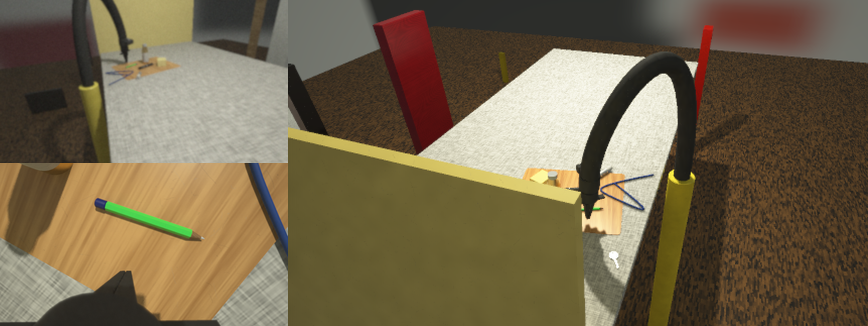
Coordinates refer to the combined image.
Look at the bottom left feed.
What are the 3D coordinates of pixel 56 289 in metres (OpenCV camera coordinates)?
(-0.097, 0.050, 0.168)

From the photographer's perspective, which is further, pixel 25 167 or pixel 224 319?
pixel 224 319

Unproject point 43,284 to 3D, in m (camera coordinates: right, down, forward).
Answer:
(-0.111, 0.044, 0.168)

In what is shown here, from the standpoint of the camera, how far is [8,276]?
0.169 metres

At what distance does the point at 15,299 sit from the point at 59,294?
0.054 metres

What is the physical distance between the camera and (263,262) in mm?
147

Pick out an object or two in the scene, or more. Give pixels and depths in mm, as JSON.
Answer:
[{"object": "pencil", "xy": [146, 219], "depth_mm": 136}]

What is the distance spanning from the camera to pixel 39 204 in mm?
148

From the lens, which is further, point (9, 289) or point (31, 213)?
point (9, 289)

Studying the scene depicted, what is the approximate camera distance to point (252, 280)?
15.2cm

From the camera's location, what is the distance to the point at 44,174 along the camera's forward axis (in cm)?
14.2

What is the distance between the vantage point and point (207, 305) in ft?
0.519

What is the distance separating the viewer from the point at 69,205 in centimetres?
14.6

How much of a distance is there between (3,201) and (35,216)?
33 mm

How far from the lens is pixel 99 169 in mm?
138

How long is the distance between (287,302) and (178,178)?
0.164 m

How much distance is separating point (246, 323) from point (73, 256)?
0.639ft
